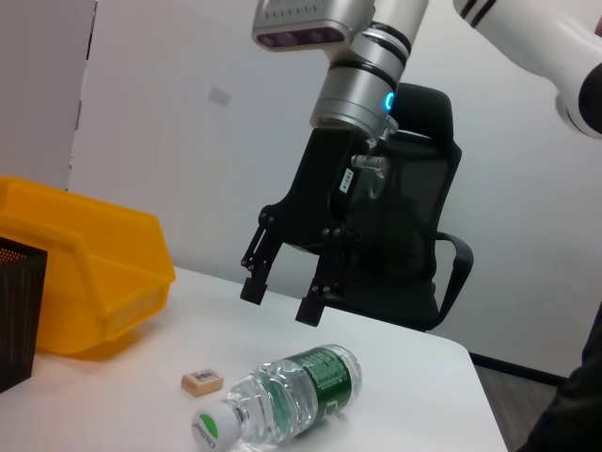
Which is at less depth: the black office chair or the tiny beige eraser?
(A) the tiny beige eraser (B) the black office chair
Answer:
(A) the tiny beige eraser
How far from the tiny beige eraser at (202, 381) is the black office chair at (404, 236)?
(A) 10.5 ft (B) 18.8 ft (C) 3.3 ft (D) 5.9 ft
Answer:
(D) 5.9 ft
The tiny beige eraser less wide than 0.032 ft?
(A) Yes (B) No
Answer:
(B) No
